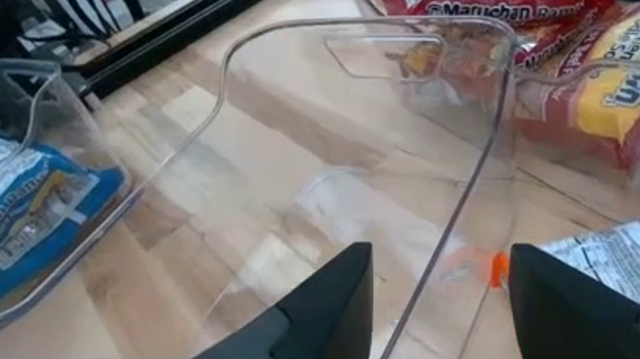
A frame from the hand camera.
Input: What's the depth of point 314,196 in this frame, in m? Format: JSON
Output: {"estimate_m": 0.362}
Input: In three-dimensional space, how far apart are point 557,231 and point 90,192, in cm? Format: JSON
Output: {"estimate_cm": 34.6}
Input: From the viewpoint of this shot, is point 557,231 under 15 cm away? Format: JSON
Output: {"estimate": false}
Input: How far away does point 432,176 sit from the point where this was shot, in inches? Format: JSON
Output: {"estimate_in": 13.0}
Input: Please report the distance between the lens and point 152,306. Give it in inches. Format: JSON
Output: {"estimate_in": 13.5}
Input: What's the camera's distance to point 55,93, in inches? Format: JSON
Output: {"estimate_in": 17.1}
